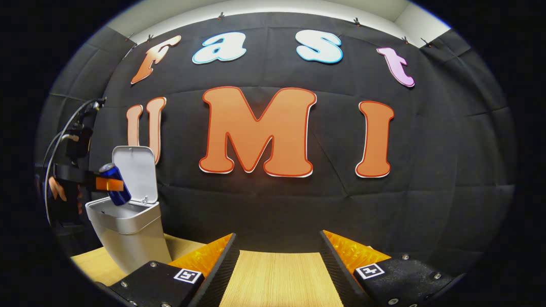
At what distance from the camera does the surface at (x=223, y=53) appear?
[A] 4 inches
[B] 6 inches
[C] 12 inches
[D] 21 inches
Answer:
D
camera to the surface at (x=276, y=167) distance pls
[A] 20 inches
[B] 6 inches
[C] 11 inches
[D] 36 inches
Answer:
A
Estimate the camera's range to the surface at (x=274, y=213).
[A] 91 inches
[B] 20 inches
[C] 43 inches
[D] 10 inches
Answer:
B
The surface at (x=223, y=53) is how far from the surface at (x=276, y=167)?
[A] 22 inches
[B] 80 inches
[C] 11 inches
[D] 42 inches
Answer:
A
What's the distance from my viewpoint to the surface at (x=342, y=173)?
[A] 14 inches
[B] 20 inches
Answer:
B
